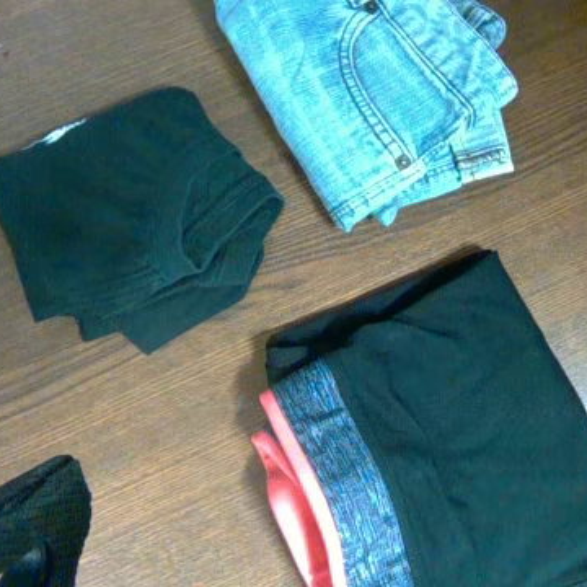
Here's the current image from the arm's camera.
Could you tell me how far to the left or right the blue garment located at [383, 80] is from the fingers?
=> right by 0.029 m
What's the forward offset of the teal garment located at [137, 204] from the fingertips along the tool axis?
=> 0.258 m
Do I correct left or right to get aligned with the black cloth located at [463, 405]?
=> right
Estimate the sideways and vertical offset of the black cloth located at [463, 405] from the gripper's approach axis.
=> right by 0.079 m / down by 0.134 m
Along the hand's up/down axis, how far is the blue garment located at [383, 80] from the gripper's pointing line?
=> up by 0.053 m
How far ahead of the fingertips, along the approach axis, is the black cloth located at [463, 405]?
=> 0.205 m
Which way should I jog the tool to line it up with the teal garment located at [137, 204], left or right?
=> left
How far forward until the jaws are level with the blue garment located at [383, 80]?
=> 0.306 m
